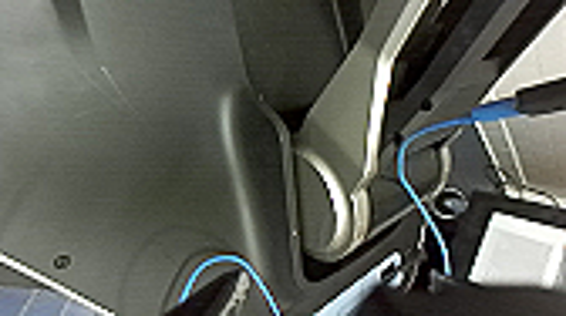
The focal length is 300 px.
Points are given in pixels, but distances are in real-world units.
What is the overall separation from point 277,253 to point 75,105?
210mm

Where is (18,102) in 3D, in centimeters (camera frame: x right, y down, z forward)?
(-16.4, -4.0, 18.9)

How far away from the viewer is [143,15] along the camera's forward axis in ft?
0.752

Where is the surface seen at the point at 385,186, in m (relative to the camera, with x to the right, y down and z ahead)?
(0.101, 0.019, 0.284)

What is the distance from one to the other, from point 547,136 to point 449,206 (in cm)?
63.7

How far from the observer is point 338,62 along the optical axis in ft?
1.317

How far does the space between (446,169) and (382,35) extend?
0.198 m

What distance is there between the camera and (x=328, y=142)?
25.1 cm

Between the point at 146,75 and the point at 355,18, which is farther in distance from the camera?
the point at 355,18

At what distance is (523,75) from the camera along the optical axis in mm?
851

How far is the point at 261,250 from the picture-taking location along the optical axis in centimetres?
29.9

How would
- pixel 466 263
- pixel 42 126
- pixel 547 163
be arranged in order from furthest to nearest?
1. pixel 547 163
2. pixel 466 263
3. pixel 42 126

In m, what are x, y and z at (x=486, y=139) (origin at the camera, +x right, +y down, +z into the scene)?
(1.133, -0.147, 1.637)

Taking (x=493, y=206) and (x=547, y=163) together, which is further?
(x=547, y=163)

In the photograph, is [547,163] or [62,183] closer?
[62,183]

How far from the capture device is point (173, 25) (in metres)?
0.243

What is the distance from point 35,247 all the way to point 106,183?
2.26 inches

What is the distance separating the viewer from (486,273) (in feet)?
3.437

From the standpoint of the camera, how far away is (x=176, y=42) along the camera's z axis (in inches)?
9.67

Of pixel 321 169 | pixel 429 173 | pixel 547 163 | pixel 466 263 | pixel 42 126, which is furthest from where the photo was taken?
pixel 547 163

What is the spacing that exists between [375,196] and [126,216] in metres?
0.211

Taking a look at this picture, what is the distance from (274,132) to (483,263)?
1.150 metres

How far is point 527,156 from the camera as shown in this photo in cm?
158.7
